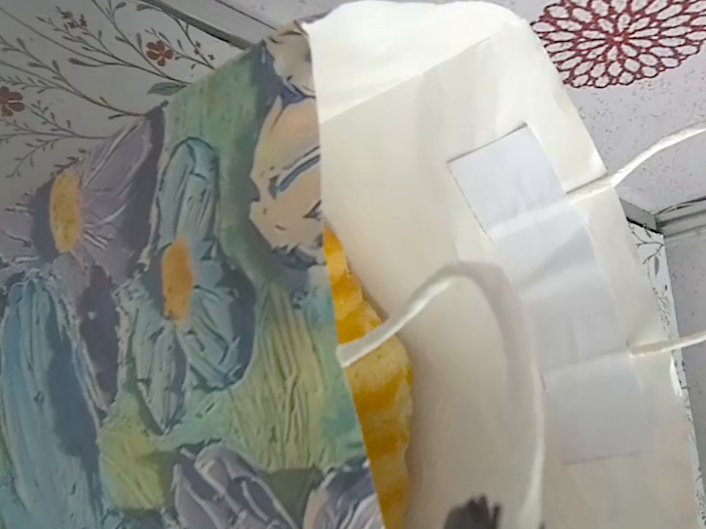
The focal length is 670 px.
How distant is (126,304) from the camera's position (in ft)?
0.65

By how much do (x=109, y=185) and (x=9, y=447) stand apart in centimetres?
12.2

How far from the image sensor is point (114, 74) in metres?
0.42

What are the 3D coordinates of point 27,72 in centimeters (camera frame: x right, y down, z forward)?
(-16.7, -9.9, 39.3)

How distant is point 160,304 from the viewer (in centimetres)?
18.5

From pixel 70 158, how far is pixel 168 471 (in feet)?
0.83

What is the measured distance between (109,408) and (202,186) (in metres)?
0.08

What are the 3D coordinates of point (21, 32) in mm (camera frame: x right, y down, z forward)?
(-172, -120, 394)

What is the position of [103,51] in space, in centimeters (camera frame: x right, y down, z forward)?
(-14.1, -12.0, 42.2)

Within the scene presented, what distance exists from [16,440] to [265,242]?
6.69 inches

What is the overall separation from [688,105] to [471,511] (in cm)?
67.0

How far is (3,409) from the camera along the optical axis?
28.2 cm

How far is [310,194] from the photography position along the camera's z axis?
0.14m

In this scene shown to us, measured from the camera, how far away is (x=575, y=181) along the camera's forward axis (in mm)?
238

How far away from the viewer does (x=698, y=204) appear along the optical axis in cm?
91.7

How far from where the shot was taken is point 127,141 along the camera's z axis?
0.653 feet

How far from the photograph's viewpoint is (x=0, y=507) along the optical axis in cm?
31.4

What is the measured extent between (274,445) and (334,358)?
0.097 feet
